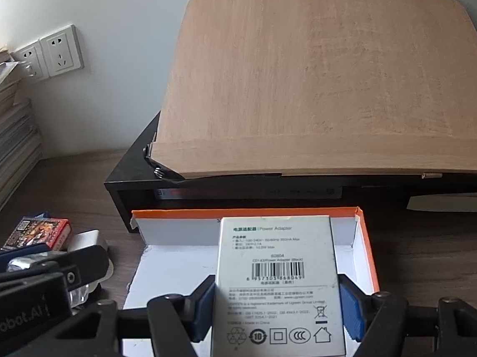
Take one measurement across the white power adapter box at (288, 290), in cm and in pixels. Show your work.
True size ~ 5.1 cm
Endpoints: (215, 292), (339, 290)
Size in pixels = sqrt((339 - 215)**2 + (292 - 290)**2) = 124 px
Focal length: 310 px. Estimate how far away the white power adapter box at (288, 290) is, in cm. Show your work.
Distance = focal length * true size / size in pixels = 310 * 5.1 / 124 = 12.8 cm
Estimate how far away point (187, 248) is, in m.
0.313
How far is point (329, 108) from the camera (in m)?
0.284
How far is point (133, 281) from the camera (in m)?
0.286
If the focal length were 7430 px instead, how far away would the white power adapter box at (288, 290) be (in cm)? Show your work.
Distance = focal length * true size / size in pixels = 7430 * 5.1 / 124 = 305.6 cm
